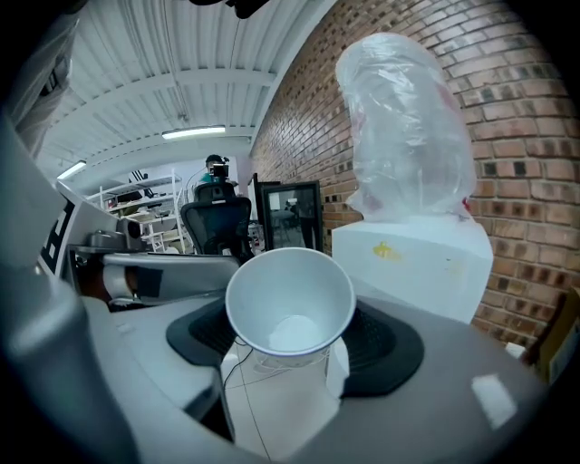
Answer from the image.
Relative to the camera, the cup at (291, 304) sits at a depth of 9.7 cm.
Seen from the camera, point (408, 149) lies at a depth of 16.8 cm.
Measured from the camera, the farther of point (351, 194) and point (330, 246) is point (330, 246).
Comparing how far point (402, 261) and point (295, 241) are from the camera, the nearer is point (402, 261).
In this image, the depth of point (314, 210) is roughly 80.3 cm.
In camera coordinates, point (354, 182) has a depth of 68.0 cm.
